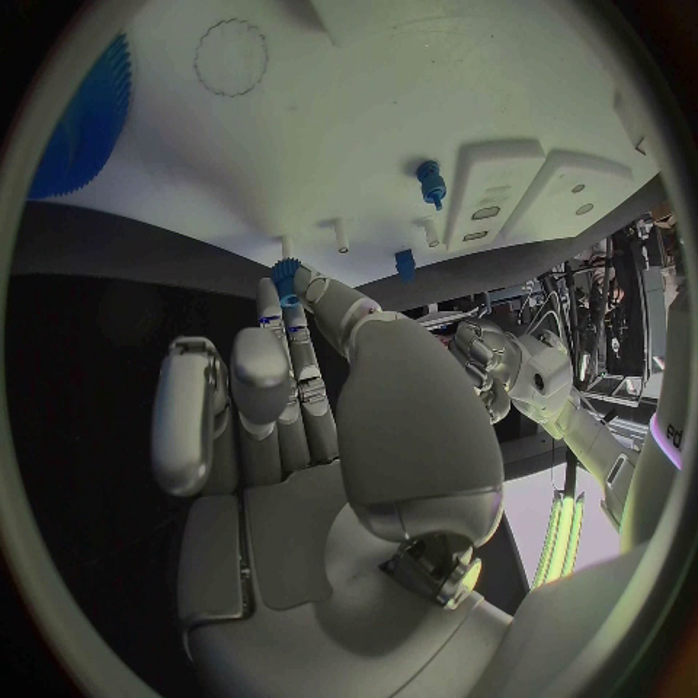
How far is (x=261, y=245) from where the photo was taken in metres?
0.132

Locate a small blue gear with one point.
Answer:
(284,271)

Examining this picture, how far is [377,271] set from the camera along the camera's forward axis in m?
0.240

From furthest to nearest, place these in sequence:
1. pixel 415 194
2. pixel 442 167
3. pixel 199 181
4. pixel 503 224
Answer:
pixel 503 224
pixel 415 194
pixel 442 167
pixel 199 181

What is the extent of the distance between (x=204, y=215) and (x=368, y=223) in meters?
0.112

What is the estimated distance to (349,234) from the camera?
0.488ft

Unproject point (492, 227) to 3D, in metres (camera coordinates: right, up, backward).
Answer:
(0.136, 0.089, -0.136)

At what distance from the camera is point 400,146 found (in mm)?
74

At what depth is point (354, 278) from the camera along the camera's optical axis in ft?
0.819

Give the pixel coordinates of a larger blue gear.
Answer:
(80, 102)

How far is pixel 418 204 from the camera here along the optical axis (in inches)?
4.79

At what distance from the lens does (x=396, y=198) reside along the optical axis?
0.114m

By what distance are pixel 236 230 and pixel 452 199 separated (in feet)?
0.493

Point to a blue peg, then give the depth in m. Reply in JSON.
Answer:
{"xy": [431, 181], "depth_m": 0.087}

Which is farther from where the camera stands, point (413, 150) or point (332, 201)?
point (332, 201)

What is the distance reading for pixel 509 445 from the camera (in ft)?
6.676

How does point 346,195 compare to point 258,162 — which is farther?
point 346,195

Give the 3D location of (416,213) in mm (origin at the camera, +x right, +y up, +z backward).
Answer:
(56, 83, -132)

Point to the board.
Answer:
(364, 102)

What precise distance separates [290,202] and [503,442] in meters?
3.304

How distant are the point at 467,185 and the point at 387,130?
6.2cm
